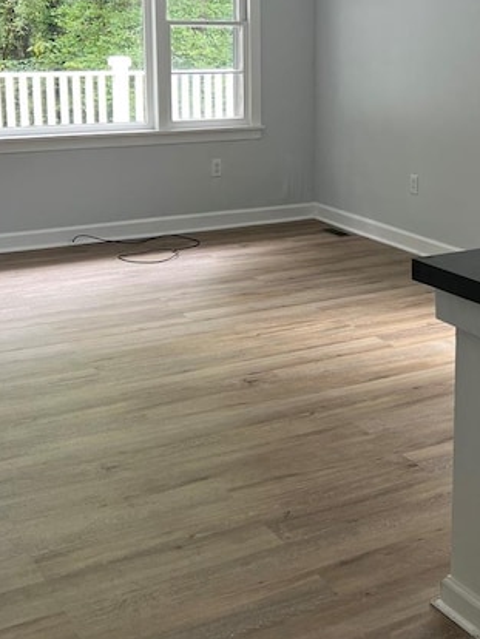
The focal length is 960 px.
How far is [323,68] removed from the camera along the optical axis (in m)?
6.47

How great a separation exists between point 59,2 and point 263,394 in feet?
11.4

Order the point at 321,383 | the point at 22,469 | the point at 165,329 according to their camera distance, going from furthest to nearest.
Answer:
the point at 165,329
the point at 321,383
the point at 22,469

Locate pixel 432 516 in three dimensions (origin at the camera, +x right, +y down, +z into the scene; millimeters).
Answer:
(550, 554, 2770)

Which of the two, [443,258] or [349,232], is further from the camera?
[349,232]

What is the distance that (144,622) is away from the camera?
2356mm

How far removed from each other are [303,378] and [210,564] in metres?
1.34

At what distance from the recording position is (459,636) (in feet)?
7.37

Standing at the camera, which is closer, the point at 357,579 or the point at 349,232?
the point at 357,579

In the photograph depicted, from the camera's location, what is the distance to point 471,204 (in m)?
5.32

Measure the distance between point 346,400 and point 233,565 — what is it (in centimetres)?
116

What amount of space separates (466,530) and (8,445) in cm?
168

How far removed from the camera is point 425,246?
18.9ft

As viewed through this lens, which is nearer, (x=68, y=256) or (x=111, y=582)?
(x=111, y=582)

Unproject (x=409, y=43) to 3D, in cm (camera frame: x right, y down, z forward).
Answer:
(102, -165, 556)

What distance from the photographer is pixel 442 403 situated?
11.7 ft

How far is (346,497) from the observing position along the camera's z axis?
2894 mm

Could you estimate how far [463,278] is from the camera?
77.6 inches

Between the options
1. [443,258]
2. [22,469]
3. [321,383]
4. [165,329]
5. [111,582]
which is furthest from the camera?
[165,329]

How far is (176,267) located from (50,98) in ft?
4.78

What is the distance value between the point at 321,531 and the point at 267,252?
3.30 metres

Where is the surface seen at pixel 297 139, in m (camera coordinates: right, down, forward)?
(0.40, -1.27, 6.66)

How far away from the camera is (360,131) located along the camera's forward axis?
6191 mm
